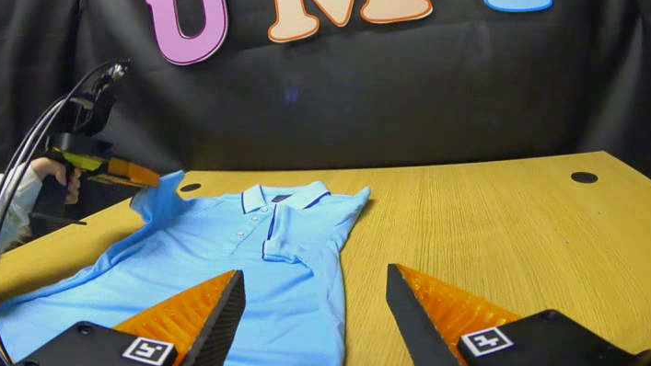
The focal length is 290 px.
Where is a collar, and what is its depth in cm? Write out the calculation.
Location: (305, 194)
Opposite edges: (241, 199), (328, 192)
Apparent span = sqrt((328 - 241)^2 + (199 - 192)^2) = 87 px
Real span: about 16.9 cm
Depth = focal length * real span / apparent span = 290 * 16.9 / 87 = 56.3 cm
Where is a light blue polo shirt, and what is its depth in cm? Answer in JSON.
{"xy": [272, 235], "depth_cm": 40.5}
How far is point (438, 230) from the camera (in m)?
0.356
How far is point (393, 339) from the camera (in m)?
0.193
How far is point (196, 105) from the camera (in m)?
0.750
